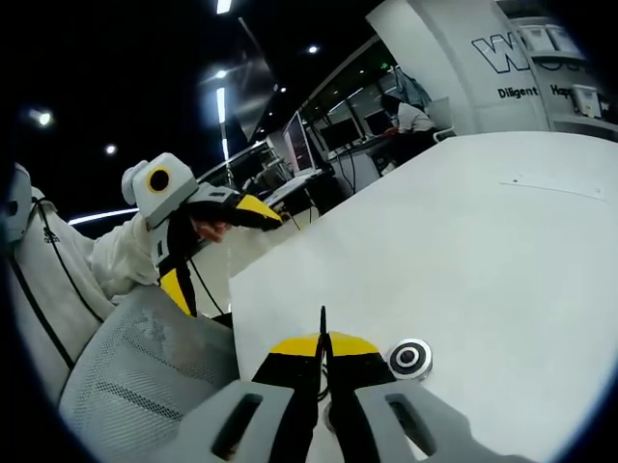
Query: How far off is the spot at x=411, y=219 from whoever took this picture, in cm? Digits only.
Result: 35.9
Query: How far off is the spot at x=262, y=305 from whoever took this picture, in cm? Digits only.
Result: 35.2
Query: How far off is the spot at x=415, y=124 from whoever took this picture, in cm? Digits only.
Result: 159.1
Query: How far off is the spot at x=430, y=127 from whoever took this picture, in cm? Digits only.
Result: 155.1
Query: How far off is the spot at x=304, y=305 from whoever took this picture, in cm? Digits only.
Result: 29.8
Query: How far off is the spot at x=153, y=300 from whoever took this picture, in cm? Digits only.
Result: 24.1
